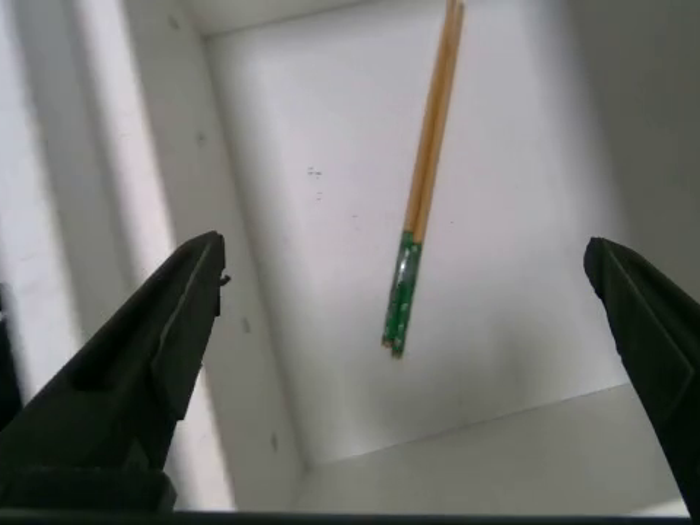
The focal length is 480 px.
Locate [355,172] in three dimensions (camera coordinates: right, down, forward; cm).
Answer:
(0.4, -6.1, 32.5)

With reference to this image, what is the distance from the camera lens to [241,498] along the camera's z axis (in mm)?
188

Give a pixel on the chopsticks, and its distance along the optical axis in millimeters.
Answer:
[422, 190], 323 millimeters

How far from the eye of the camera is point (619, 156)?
0.326 m

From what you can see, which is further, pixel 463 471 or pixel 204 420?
pixel 463 471

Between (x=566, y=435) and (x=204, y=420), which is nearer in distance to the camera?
(x=204, y=420)

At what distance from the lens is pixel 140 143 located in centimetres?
18.8

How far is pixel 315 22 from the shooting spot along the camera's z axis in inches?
12.85

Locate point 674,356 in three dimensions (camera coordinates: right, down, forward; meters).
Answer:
(0.060, 0.017, 0.085)

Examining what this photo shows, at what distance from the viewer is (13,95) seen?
15.3cm

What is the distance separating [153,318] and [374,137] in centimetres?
26.0

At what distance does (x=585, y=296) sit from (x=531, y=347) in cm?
5.1

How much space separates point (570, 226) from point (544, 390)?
0.112 metres

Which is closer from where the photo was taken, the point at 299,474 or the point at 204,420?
the point at 204,420

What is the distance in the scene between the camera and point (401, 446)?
0.985ft

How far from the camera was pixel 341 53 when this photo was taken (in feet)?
1.085

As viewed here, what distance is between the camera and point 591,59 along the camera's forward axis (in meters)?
0.334

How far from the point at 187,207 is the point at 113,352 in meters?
0.136
